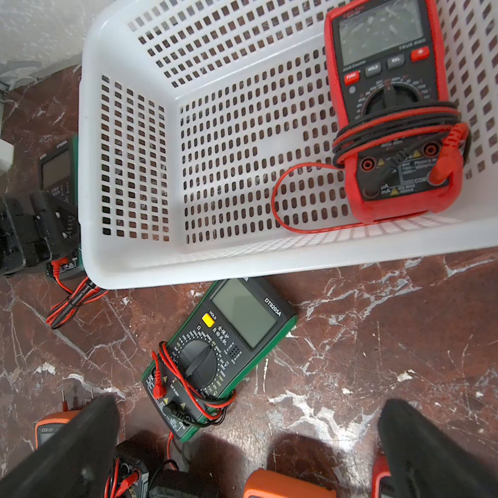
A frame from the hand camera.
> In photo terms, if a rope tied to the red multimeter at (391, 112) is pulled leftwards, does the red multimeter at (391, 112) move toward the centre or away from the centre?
Toward the centre
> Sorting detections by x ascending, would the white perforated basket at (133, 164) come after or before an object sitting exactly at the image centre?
Before
